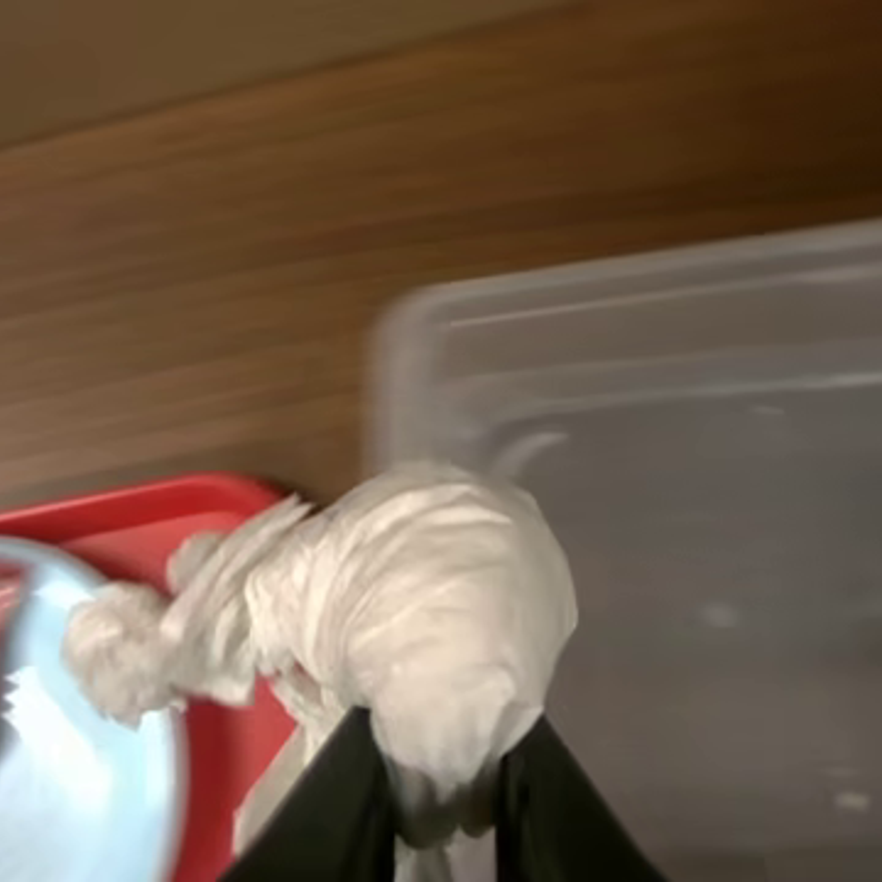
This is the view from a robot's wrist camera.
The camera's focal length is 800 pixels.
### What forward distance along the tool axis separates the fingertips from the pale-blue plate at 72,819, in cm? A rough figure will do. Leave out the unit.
14

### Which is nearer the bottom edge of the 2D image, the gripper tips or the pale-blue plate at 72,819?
the pale-blue plate at 72,819

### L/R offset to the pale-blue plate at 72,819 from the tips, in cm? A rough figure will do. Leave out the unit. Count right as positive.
-14

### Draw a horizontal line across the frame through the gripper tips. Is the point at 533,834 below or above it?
below

